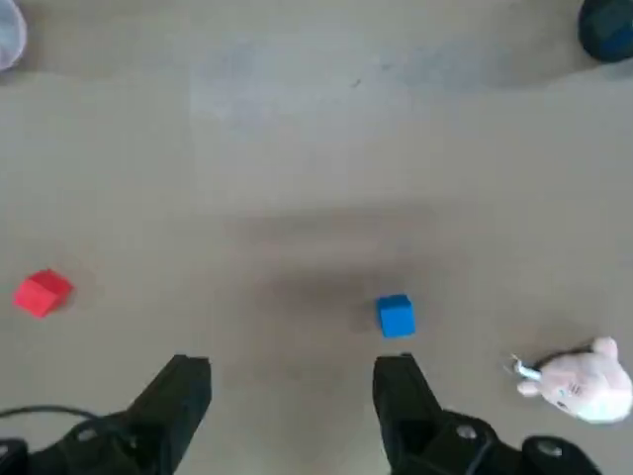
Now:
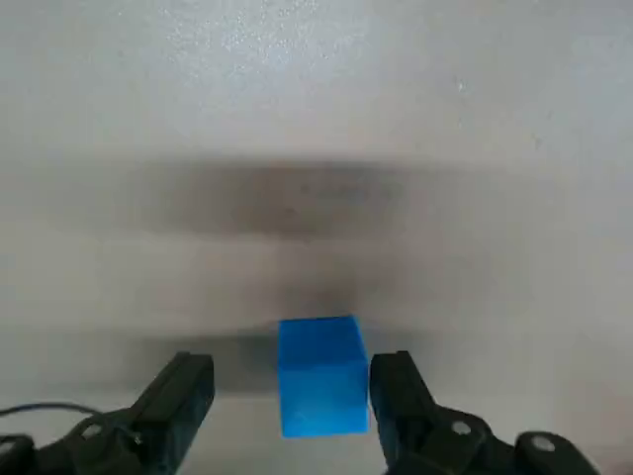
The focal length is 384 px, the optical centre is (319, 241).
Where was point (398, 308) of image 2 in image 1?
[421, 288]
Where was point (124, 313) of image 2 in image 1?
[319, 301]
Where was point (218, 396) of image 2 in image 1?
[354, 332]
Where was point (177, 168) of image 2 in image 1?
[338, 247]
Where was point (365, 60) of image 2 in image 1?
[398, 204]
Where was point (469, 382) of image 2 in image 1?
[456, 317]
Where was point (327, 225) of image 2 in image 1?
[391, 260]
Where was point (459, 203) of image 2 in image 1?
[438, 246]
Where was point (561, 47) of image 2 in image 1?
[464, 190]
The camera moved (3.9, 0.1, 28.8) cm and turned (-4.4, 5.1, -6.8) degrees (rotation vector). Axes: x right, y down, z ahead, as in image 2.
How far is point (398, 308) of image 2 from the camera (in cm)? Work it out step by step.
Same point in image 1: (421, 288)
Lens distortion: small
Corrected for the turn = (421, 288) rotated by (4.4, -5.1, 6.8) degrees = (380, 267)
Disparity in y = 267 − 308 = -41 px
Pixels from centre = 267 − 241 = 26 px
Depth = (focal length × move down − pixels from centre × move ahead) / disparity = (384 × 0.1 − 26 × 28.8) / (-41) = (38.4 − 748.8) / (-41) = -710.4 / (-41) = 17.3 cm
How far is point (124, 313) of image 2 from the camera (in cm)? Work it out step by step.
Same point in image 1: (319, 301)
Lens distortion: small
Corrected for the turn = (319, 301) rotated by (4.4, -5.1, 6.8) degrees = (280, 269)
Disparity in x = 280 − 124 = 156 px
Pixels from centre = 280 − 319 = -39 px
Depth = (focal length × move right − pixels from centre × move ahead) / disparity = (384 × 3.9 − (-39) × 28.8) / 156 = (1497.6 − (-1123.2)) / 156 = 2620.8 / 156 = 16.8 cm
